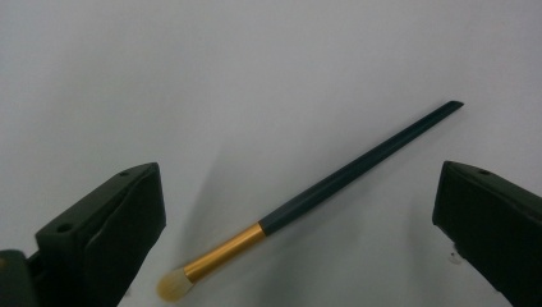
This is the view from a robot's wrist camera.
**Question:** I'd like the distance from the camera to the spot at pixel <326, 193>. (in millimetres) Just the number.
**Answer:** 121

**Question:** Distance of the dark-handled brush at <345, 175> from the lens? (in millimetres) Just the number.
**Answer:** 123

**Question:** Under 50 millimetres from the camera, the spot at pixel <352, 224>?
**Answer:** No.

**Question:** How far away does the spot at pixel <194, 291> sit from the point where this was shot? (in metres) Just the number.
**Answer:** 0.117

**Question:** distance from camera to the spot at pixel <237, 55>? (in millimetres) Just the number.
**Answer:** 138

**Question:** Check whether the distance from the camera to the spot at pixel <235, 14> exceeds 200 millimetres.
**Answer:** No.

